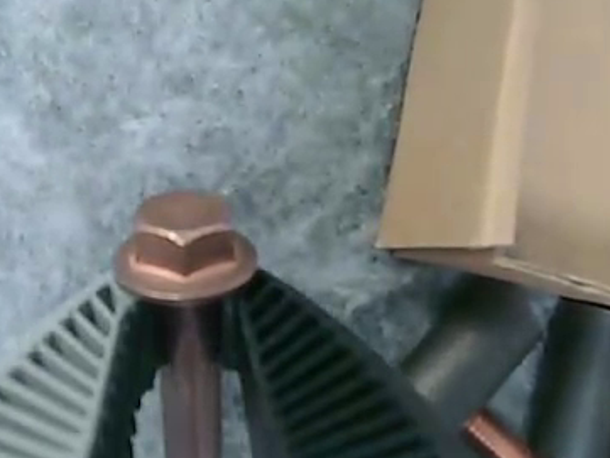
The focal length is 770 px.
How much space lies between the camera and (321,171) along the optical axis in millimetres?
159

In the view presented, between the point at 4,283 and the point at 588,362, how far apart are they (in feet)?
0.39

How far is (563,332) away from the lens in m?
0.17

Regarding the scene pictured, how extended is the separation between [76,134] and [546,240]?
0.11 meters

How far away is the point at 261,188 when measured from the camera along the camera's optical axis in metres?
0.15

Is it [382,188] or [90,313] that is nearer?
[90,313]

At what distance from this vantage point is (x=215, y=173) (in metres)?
0.15

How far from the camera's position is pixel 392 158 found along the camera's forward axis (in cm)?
16.3

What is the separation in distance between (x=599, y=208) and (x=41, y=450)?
0.14 metres

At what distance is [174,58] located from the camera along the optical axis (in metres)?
0.15

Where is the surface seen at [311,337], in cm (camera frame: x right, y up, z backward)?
(0.1, -1.5, -11.1)

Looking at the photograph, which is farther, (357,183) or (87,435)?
(357,183)

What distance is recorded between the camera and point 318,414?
9.7 centimetres

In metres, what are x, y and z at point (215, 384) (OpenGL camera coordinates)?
(-0.015, -0.026, -0.127)

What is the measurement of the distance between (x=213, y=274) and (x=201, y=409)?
25mm

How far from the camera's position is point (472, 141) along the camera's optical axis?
5.13 inches

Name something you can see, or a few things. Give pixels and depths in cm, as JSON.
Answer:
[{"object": "bolt", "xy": [193, 411], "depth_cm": 12.8}]
